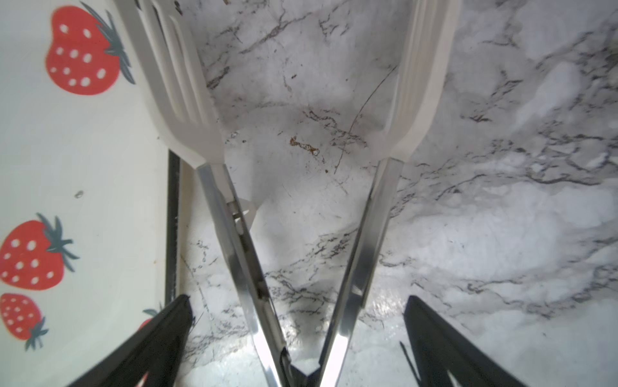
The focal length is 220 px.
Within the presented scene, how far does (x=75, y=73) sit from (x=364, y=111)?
0.601 feet

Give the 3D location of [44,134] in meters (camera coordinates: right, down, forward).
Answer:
(-0.169, -0.032, 0.143)

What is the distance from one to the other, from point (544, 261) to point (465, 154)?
0.074 meters

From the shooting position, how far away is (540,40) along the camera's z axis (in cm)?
11.8

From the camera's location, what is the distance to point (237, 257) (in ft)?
0.332

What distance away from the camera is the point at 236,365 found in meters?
0.148

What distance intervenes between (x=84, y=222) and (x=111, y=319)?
0.215 feet

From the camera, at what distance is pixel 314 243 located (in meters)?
0.137

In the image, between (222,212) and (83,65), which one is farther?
(83,65)

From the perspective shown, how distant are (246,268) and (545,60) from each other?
19.0 cm

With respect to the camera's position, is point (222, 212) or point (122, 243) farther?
point (122, 243)

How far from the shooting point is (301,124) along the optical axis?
0.132 metres

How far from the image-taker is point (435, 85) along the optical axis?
7.6cm

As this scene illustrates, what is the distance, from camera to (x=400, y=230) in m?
0.132

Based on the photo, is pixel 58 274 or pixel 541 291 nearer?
pixel 541 291

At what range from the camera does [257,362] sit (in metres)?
0.147

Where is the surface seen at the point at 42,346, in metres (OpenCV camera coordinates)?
(-0.186, 0.109, 0.156)
